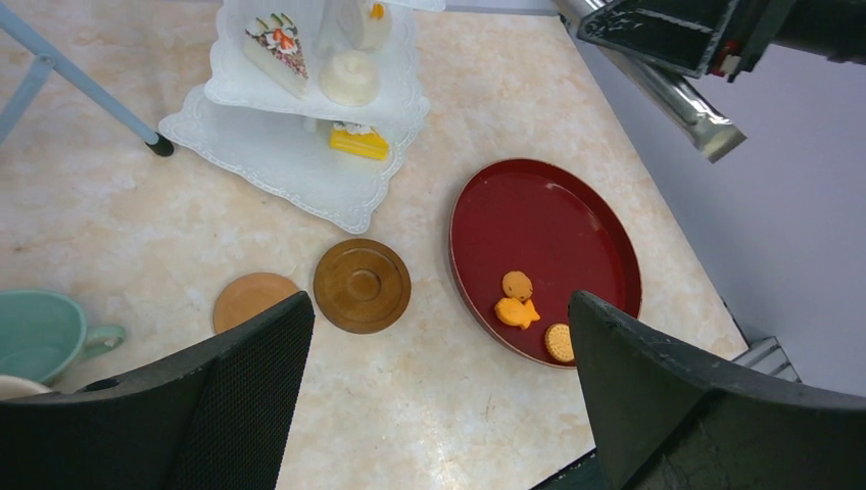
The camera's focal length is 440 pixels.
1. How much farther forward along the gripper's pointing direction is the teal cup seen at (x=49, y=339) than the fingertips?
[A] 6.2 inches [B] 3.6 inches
[B] 3.6 inches
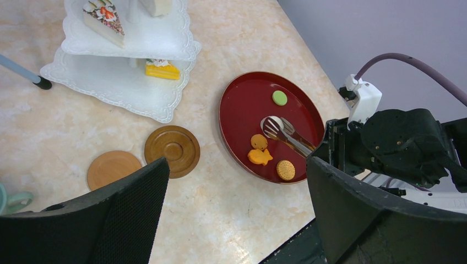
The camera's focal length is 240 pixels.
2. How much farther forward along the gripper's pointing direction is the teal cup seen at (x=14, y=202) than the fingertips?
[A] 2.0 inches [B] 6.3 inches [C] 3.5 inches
[A] 2.0 inches
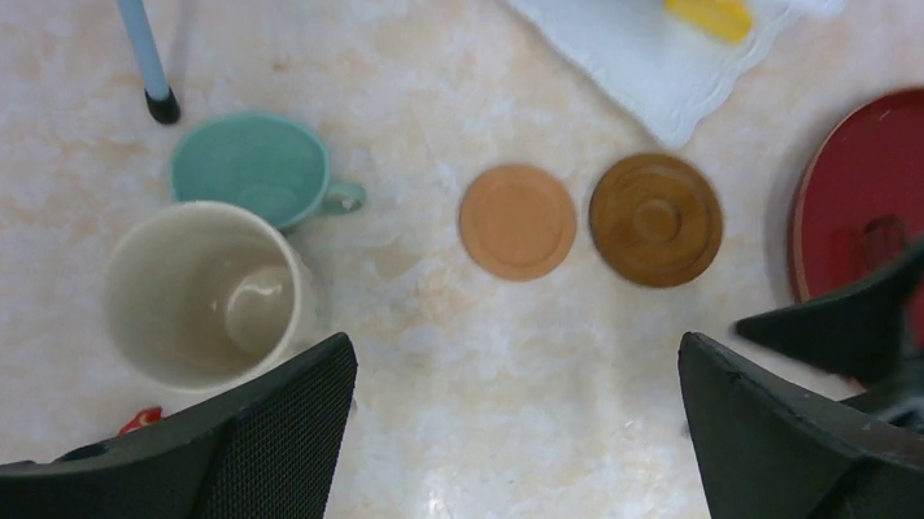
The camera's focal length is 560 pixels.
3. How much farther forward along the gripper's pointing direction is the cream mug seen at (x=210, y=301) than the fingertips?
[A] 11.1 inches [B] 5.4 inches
[B] 5.4 inches
